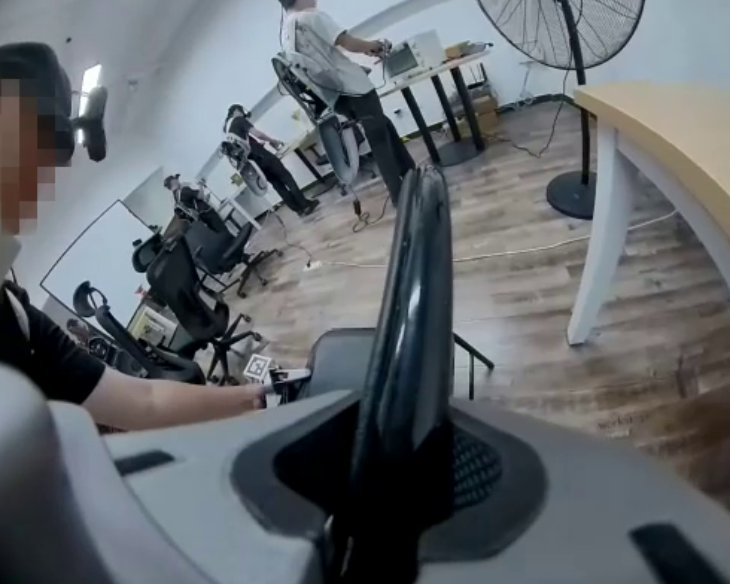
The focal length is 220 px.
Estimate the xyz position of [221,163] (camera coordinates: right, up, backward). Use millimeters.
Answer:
(-2605, 2242, -3360)

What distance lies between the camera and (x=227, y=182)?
3690 mm

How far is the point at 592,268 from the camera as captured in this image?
13.24 inches

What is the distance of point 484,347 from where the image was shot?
2.549 feet

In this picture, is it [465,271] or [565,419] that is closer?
[565,419]

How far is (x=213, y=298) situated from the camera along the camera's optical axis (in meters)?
1.545

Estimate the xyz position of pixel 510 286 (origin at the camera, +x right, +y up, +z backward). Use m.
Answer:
(0.622, 0.020, -0.845)

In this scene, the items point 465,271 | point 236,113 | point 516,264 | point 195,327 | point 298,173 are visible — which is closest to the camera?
point 516,264

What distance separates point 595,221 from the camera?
279mm

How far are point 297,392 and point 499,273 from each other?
93.4 centimetres

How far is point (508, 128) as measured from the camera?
5.077 ft

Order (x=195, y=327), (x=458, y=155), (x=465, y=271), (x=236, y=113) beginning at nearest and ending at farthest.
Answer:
(x=465, y=271), (x=195, y=327), (x=458, y=155), (x=236, y=113)

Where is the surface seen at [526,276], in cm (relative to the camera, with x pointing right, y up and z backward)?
(69.4, 6.5, -81.9)

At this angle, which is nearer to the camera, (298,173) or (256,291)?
(256,291)

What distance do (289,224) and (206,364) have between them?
1.983 metres

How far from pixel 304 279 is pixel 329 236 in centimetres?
49.1

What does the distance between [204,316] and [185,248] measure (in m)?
0.495

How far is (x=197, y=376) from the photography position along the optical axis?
1148 millimetres

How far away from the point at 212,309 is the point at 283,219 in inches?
86.47

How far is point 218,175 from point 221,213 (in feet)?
2.390

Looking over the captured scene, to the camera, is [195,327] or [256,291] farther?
[256,291]

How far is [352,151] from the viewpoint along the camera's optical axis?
53.03 inches

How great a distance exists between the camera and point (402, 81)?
1.221m
